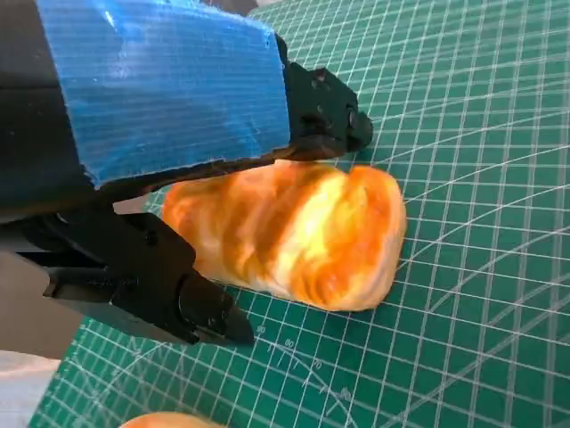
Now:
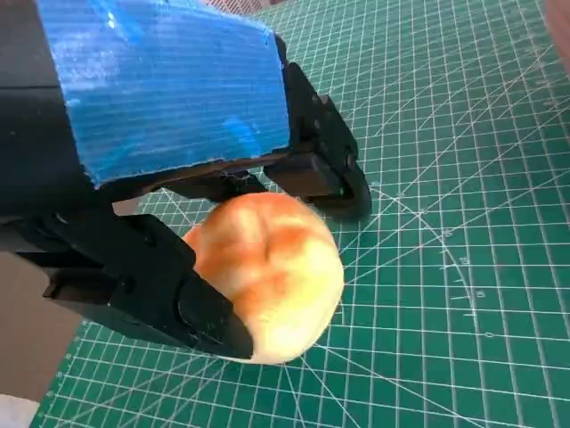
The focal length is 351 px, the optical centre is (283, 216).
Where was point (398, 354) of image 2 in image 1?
out of view
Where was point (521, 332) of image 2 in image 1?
out of view
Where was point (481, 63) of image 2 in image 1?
[560, 206]
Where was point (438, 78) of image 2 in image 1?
[482, 216]
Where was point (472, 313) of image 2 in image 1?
out of view
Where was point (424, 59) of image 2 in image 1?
[470, 165]
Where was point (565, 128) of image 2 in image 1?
out of view
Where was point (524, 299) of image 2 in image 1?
out of view
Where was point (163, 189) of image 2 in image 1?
hidden
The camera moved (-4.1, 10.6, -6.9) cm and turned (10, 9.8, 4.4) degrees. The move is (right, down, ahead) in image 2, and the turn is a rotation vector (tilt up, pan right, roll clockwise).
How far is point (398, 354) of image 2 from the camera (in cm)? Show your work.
Match in image 1: out of view, so can't triangulate
Depth by eye ~ 13.5 cm
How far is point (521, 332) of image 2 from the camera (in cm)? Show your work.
Match in image 1: out of view, so can't triangulate
Depth by eye ~ 12.5 cm
